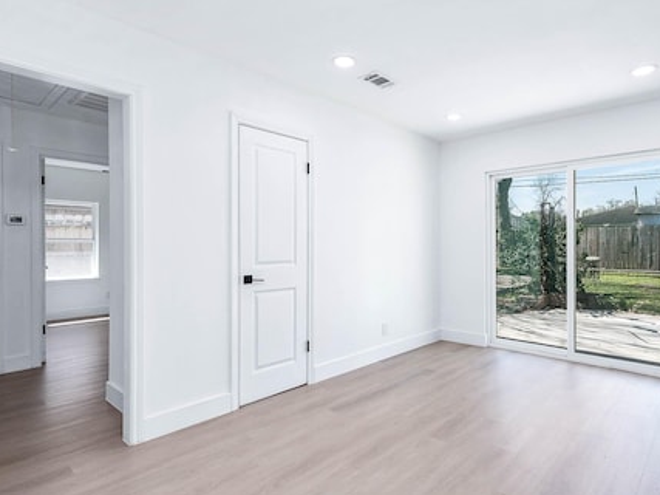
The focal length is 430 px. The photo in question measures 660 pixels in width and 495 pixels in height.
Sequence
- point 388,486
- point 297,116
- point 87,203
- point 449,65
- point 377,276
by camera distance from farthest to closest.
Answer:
point 87,203, point 377,276, point 297,116, point 449,65, point 388,486

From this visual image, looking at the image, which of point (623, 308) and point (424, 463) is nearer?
point (424, 463)

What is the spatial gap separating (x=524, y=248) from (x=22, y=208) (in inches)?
210

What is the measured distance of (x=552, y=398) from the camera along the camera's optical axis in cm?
318

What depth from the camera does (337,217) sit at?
4094 millimetres

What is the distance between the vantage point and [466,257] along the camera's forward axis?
16.5 feet

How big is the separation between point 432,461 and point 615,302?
2868mm

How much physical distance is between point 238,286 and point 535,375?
2.78 m

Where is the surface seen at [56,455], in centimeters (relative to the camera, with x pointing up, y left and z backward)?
(-122, 158, -271)

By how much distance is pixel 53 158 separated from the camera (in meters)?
4.96

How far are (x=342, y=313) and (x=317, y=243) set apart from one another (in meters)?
0.74

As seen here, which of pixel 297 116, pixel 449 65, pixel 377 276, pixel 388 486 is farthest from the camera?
pixel 377 276

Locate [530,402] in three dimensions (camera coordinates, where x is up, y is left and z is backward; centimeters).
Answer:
(-120, -156, -311)

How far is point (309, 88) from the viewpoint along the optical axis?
12.4ft

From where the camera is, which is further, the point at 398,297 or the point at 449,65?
the point at 398,297

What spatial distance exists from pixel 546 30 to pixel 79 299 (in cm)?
838

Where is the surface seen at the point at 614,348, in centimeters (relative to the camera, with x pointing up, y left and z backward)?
(-102, -287, -396)

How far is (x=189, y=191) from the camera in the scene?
309 centimetres

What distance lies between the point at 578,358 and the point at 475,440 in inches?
88.2

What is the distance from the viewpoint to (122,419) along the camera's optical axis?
3169 millimetres

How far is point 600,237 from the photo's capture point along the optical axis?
4035mm

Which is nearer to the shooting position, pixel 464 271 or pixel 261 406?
pixel 261 406

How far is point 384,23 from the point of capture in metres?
2.62
